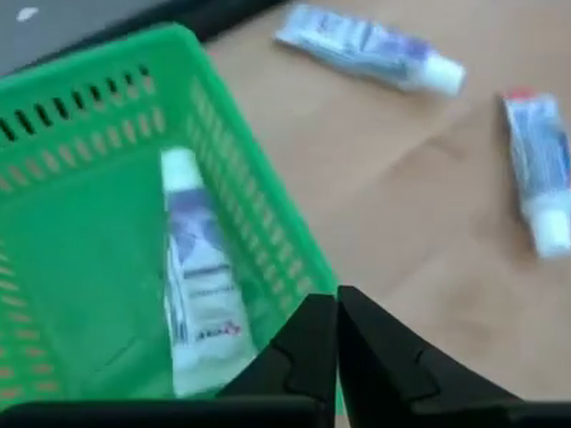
What's the z-distance of pixel <106, 349> from the camera, in cm? A rough figure will do. Digits only. 18
How much distance lies between the green tray at <31, 82> and pixel <371, 75>, point to point, in cm? A rough figure will do. Digits only. 16
Please report the distance between the lens and the green tray at <31, 82>. [cm] A rough figure will do. Digits only. 16
What distance separates pixel <404, 394> from pixel <106, 349>, in cm? A rough figure will do. Digits only. 16
depth from camera for pixel <554, 292>
[cm] A rough figure will do. Digits only. 23
does the camera sit more than 10cm from pixel <325, 146>
Write 1 for yes and 0 for no. 1
Given pixel <441, 245> and pixel <404, 394>, return the one closer to the camera. pixel <404, 394>
how far away is pixel <462, 309> from the camera in this shot
[cm] A rough figure will do. Digits only. 22
